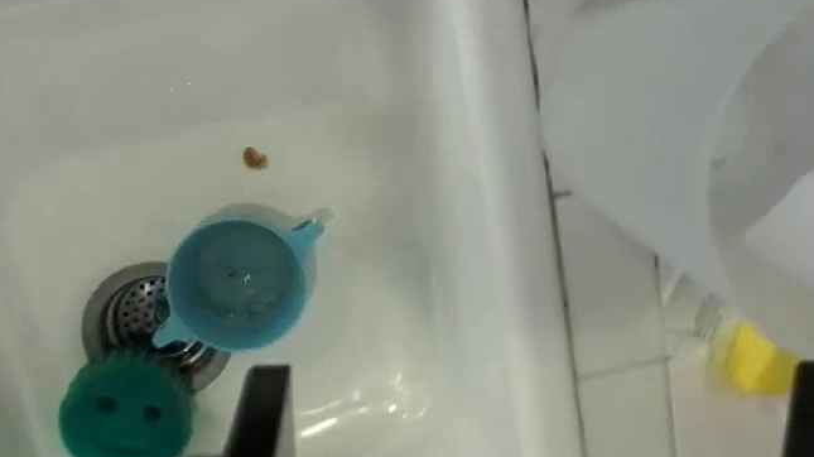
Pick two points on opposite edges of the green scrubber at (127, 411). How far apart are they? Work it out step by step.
Physical span ≈ 10.0 cm
Endpoints: (64, 447), (183, 381)
Apparent span = √((183 - 64)² + (447 - 381)²) = 136 px
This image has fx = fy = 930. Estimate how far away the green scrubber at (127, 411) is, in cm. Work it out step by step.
Depth = focal length · physical span / apparent span = 930 · 10.0 / 136 = 68.4 cm
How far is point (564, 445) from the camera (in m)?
0.54
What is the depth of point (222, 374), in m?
0.70
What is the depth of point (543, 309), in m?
0.51
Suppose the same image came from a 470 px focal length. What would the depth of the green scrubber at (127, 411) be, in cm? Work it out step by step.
Depth = focal length · physical span / apparent span = 470 · 10.0 / 136 = 34.6 cm
